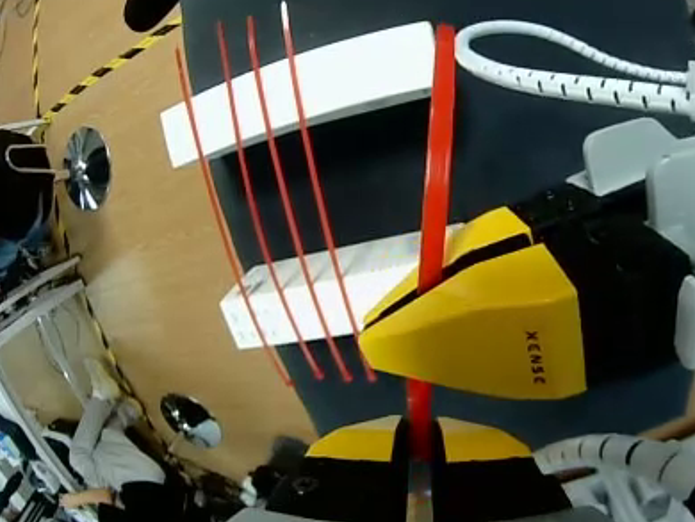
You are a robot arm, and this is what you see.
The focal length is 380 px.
From the camera, how far is the spot at [514, 20] (inches)? 13.5
Camera-to-spot at [613, 408] range (inches)? 19.4
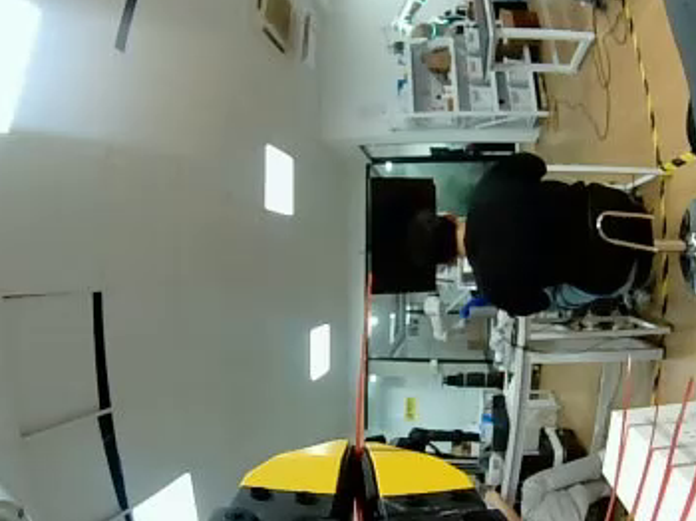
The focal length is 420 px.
From the camera, how far is the spot at [142, 170] (inches)? 81.8
Camera-to-spot at [337, 321] range (inches)? 212.8
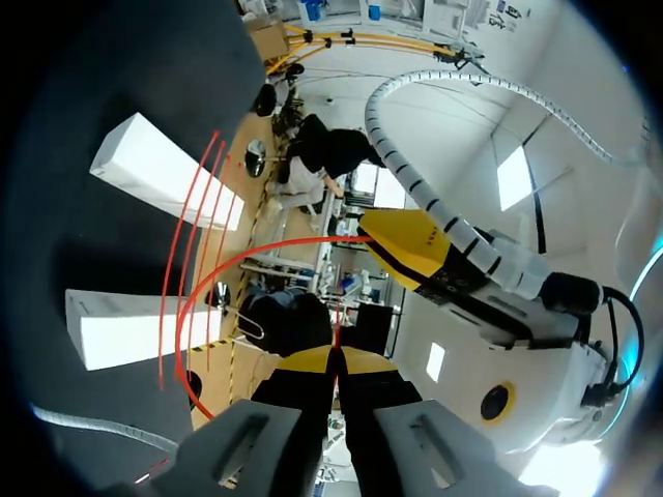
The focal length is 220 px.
From the camera, how far is the spot at [234, 171] (inches)? 60.2
Camera-to-spot at [438, 213] range (inches)? 2.7
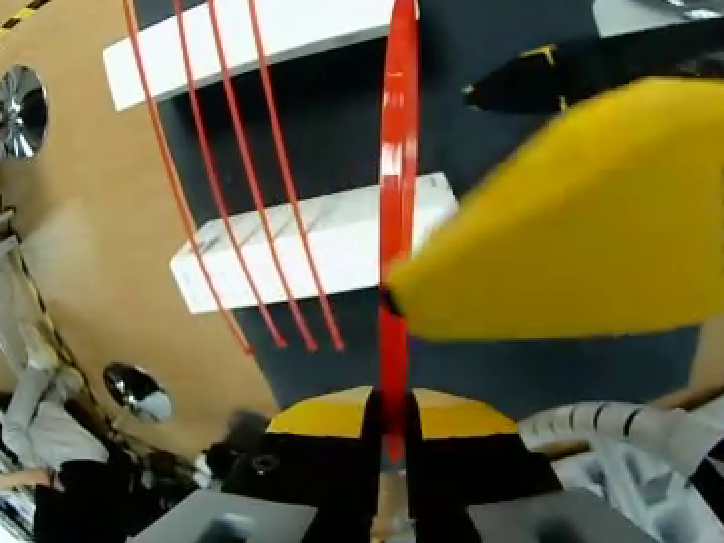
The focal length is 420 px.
From the camera, how far is the spot at [227, 148] (inches)? 17.3
Camera-to-spot at [555, 12] range (inches)? 13.8
